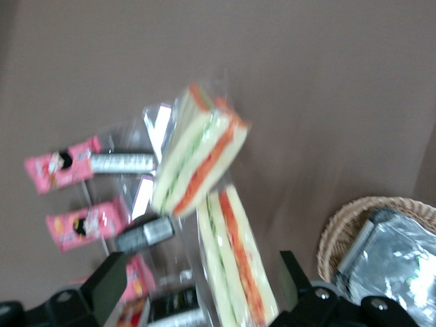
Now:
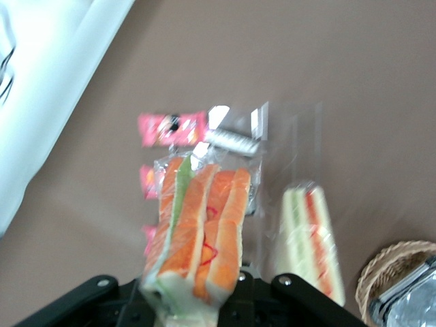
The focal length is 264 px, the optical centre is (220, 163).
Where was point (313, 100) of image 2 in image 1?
[216, 88]
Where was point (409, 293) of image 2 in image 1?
[365, 254]
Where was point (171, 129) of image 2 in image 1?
[64, 165]
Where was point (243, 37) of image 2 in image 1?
[120, 41]
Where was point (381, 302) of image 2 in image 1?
[341, 273]
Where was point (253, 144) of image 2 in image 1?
[146, 160]
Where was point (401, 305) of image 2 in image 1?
[361, 267]
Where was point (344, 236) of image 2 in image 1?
[291, 217]
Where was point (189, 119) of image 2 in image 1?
[81, 149]
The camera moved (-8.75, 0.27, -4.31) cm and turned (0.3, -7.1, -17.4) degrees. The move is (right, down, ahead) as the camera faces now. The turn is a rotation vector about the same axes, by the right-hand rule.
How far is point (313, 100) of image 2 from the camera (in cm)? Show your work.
In image 1: (216, 88)
Lens distortion: small
Without the rotation = (216, 88) rotated by (-0.3, 7.1, 17.4) degrees = (271, 96)
Shift in x = 271 - 313 = -42 px
Pixels from centre = 271 - 220 = 51 px
Depth = (focal length * move right - pixels from centre * move ahead) / shift = (264 * (-8.75) - 51 * (-4.31)) / (-42) = (-2310 - (-219.81)) / (-42) = -2090.19 / (-42) = 49.8 cm
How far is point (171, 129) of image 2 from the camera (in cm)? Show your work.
In image 1: (64, 165)
Lens distortion: small
Without the rotation = (64, 165) rotated by (-0.3, 7.1, 17.4) degrees = (111, 127)
Shift in x = 111 - 171 = -60 px
Pixels from centre = 111 - 220 = -109 px
Depth = (focal length * move right - pixels from centre * move ahead) / shift = (264 * (-8.75) - (-109) * (-4.31)) / (-60) = (-2310 - 469.79) / (-60) = -2779.79 / (-60) = 46.3 cm
